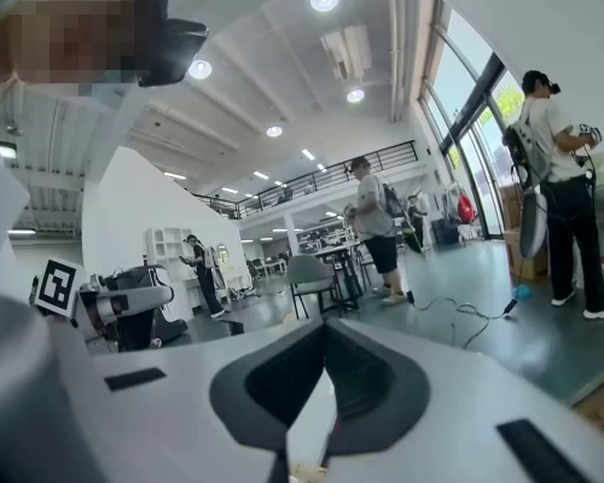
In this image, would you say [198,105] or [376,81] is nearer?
[376,81]

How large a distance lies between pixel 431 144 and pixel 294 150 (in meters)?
5.101

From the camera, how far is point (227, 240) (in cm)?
517.3

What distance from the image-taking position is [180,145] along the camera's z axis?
6428 mm

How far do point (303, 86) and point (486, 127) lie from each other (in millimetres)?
5446

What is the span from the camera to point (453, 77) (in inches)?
80.48

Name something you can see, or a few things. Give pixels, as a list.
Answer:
- backpack (527,152)

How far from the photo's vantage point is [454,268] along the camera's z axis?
213.7 cm

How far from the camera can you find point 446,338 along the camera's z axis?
94.2 cm

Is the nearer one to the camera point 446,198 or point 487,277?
point 487,277

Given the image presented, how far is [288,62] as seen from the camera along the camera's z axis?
3942 mm

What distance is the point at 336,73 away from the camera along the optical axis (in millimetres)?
3627

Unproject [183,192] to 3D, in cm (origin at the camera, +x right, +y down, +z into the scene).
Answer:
(-302.5, -118.0, 418.1)

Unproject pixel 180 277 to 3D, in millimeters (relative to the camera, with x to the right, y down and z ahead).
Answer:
(-2528, 753, 3501)

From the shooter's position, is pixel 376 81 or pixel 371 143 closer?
pixel 376 81

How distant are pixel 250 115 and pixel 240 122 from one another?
545 mm

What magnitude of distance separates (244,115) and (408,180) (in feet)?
20.849

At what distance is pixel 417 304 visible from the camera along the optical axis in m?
1.594
